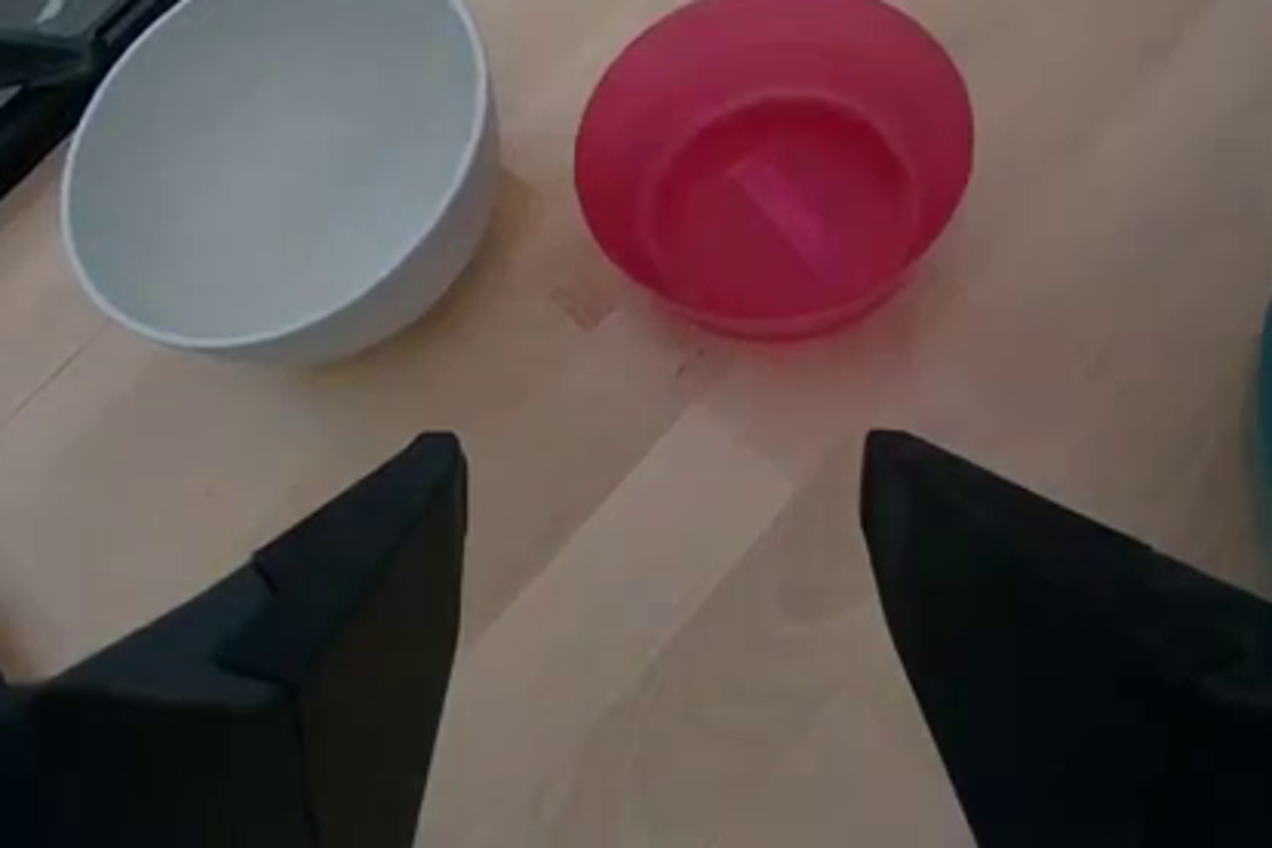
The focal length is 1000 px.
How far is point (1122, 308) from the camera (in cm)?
29.4
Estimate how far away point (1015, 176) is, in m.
0.319
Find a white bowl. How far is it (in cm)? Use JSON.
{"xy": [284, 152], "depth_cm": 38.8}
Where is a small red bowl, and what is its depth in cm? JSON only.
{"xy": [775, 124], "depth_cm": 34.6}
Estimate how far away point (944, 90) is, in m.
0.295
